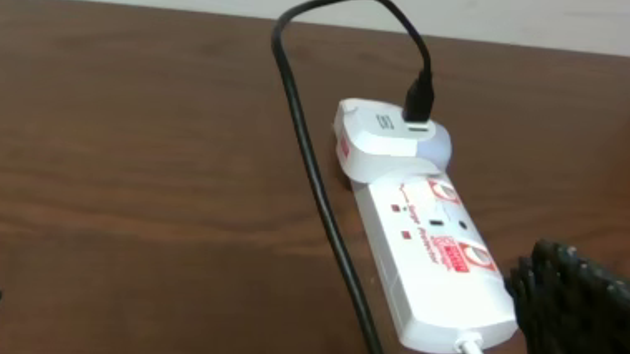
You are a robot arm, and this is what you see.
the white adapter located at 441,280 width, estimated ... 6 cm.
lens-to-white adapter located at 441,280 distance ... 28 cm.
